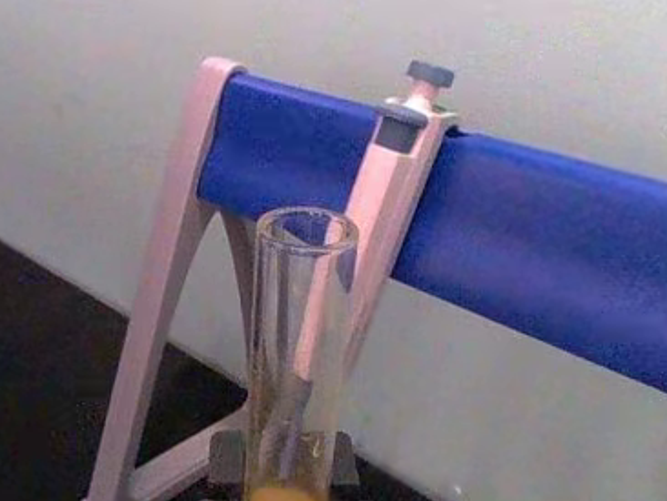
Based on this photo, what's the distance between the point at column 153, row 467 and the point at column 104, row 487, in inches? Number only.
1.8
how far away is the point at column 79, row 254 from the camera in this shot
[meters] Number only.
0.676
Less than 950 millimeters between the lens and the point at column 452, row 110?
yes
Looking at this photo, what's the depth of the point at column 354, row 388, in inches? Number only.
20.1
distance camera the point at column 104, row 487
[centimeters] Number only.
41.3
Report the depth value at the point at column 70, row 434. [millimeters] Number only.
488
